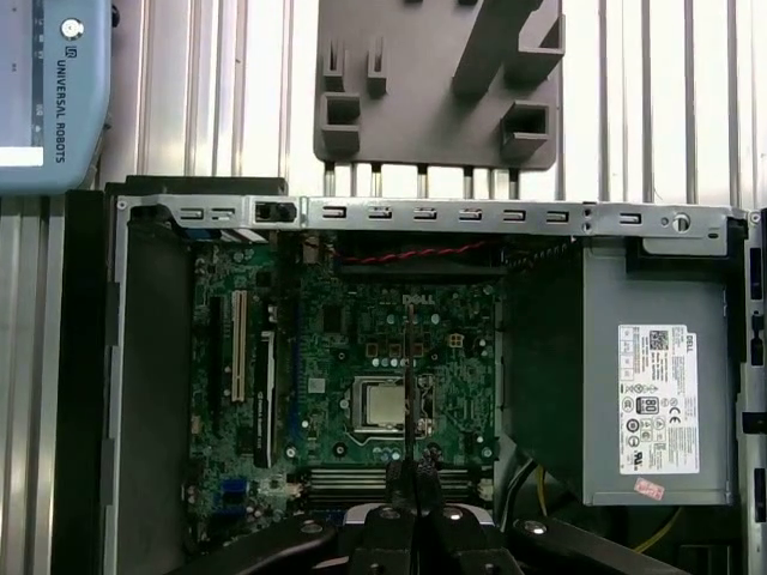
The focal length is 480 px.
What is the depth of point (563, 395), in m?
0.272
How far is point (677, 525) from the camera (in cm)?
30.9
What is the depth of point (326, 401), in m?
0.383
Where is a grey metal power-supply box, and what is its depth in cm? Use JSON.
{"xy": [608, 430], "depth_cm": 24.7}
